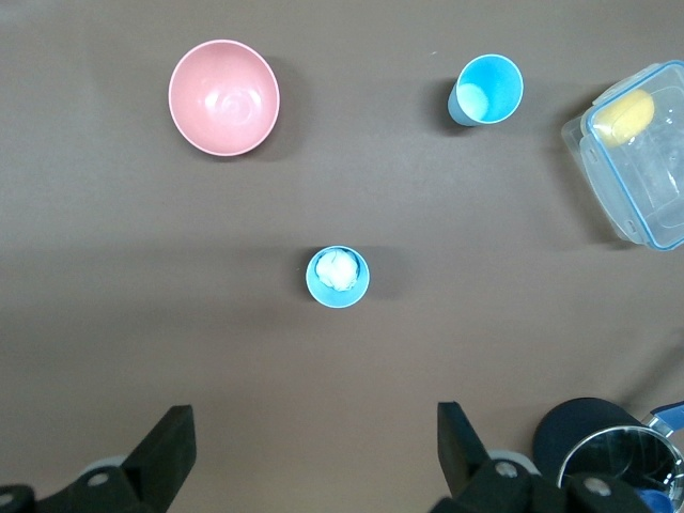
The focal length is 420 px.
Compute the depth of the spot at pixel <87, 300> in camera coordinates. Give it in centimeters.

Looking through the camera, the spot at pixel <87, 300> is about 59 centimeters away.

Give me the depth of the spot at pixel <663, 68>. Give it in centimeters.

The camera is separated from the spot at pixel <663, 68> by 48 centimeters.

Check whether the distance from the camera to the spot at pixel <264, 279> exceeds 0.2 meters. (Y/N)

Y

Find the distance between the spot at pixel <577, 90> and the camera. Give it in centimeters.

Relative to the camera, the spot at pixel <577, 90> sits at a depth of 55 centimeters.

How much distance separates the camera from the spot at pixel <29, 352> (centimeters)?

The spot at pixel <29, 352> has a depth from the camera of 60 centimeters.

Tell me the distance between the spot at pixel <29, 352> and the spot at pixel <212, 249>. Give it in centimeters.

A string stretched from the spot at pixel <29, 352> to the spot at pixel <212, 249> would measure 31 centimeters.

